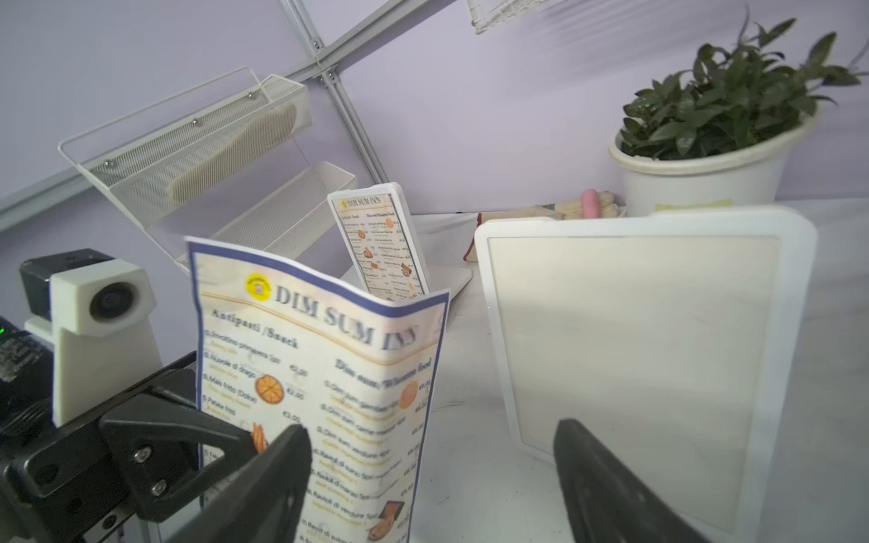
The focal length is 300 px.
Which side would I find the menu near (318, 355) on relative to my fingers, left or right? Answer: Left.
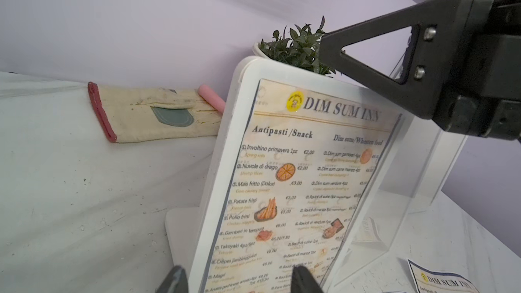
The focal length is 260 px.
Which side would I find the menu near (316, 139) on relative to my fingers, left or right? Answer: Right.
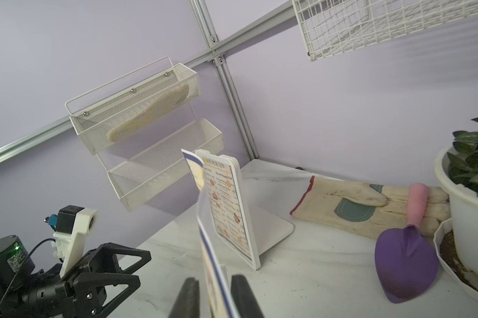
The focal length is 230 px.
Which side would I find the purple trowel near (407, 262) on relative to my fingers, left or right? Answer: Right.
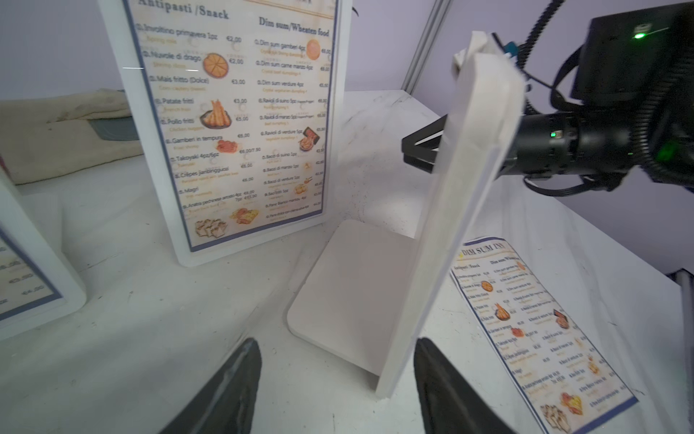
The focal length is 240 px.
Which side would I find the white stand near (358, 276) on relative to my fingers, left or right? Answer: Right.
